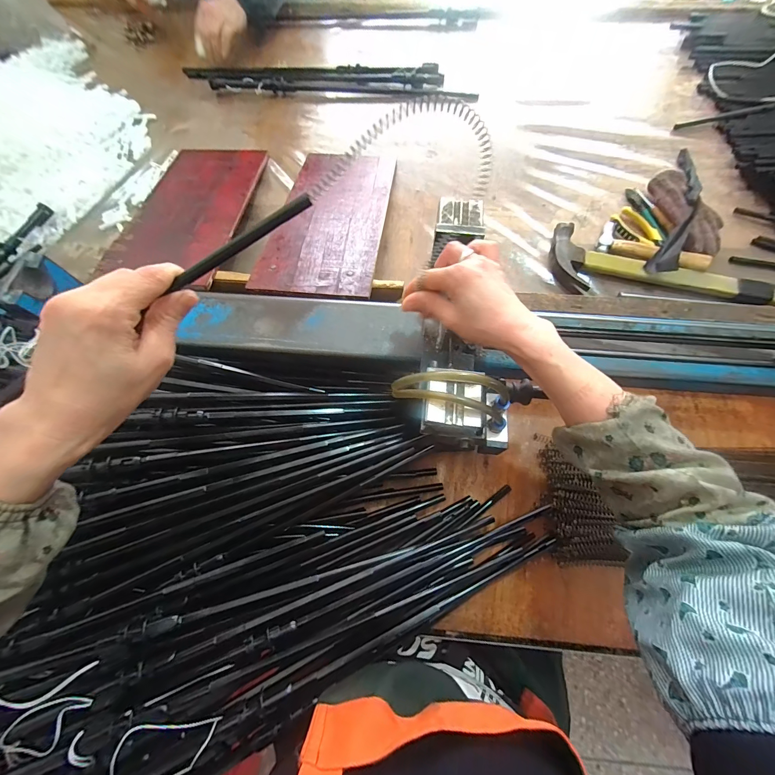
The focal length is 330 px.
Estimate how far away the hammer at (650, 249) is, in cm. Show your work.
Opposite edges: (601, 235), (710, 264)
True size across the view ≈ 17.8 cm
Size in the image = sqrt((710 - 601)^2 + (264 - 235)^2) = 113 px
Distance from the camera = focal length * true size / size in the image = 330 * 17.8 / 113 = 52.0 cm
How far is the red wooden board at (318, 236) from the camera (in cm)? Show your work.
Opposite edges: (334, 155), (305, 295)
True size across the view ≈ 23.2 cm
Size in the image = sqrt((334 - 305)^2 + (295 - 155)^2) = 143 px
Distance from the camera = focal length * true size / size in the image = 330 * 23.2 / 143 = 53.5 cm
